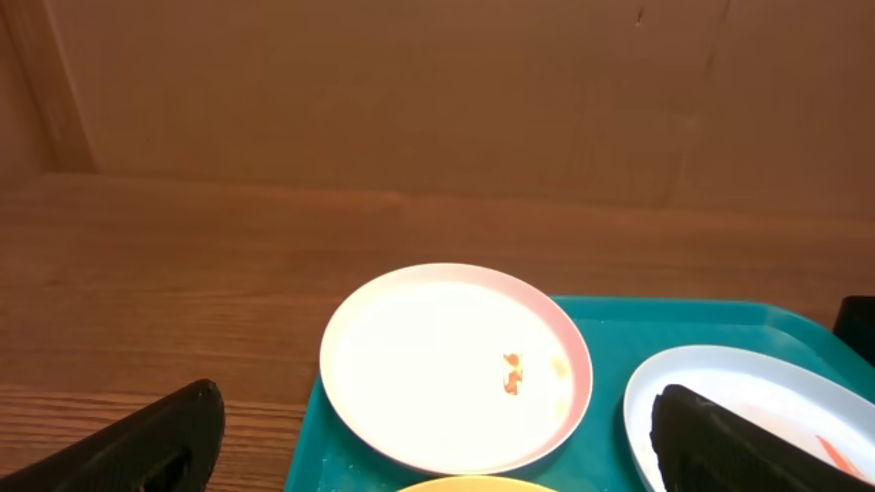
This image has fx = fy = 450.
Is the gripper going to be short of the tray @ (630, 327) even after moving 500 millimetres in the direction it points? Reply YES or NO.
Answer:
NO
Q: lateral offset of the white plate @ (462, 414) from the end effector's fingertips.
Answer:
right 16 millimetres
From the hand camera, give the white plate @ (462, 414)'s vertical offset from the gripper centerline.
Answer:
down 154 millimetres
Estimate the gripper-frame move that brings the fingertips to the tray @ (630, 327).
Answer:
right 166 millimetres, then down 159 millimetres, then forward 245 millimetres
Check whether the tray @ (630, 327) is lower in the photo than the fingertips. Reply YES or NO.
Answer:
NO
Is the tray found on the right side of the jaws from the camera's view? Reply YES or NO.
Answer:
YES
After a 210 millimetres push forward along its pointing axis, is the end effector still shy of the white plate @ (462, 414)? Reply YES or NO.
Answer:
NO
